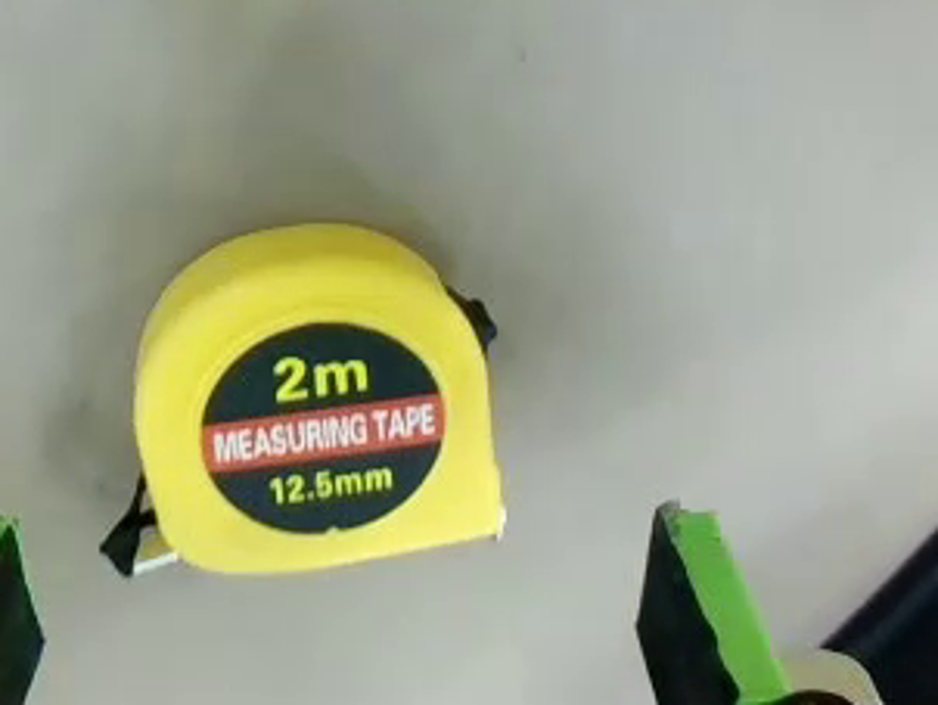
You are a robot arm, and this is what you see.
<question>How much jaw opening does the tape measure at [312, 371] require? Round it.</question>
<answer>0.06 metres.</answer>
